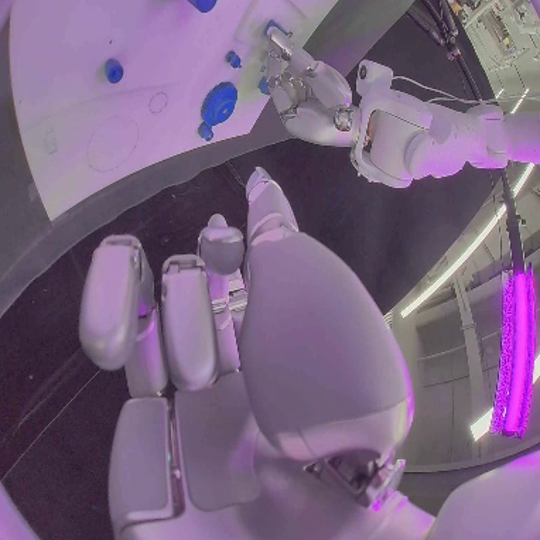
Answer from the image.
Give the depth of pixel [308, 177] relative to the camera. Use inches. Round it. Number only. 38
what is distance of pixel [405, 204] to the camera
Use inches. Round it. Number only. 35
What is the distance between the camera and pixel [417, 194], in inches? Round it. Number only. 33
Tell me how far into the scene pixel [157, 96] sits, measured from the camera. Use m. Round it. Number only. 0.15
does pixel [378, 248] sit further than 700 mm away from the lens Yes.
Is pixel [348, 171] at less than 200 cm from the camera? Yes.
